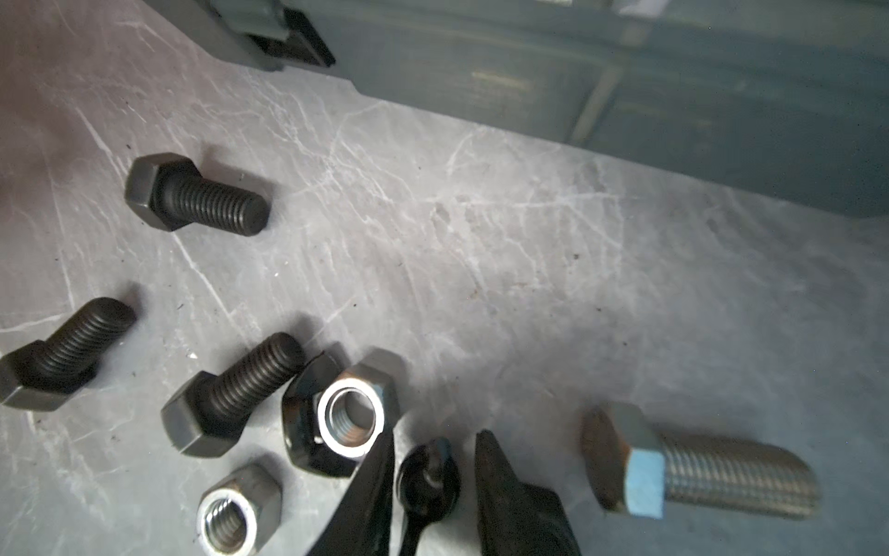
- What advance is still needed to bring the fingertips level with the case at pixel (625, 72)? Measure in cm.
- about 1 centimeter
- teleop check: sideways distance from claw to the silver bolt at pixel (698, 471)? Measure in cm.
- 7 centimeters right
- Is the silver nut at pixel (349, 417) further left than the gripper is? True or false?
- true
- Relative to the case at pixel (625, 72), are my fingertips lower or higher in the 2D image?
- lower
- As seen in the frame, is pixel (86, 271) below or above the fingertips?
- above
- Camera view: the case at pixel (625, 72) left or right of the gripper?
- right
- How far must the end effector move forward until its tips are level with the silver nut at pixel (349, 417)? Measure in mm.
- about 16 millimeters
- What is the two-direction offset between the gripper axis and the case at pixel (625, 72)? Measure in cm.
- 4 centimeters right, 9 centimeters up
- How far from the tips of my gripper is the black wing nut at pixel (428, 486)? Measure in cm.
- about 1 centimeter
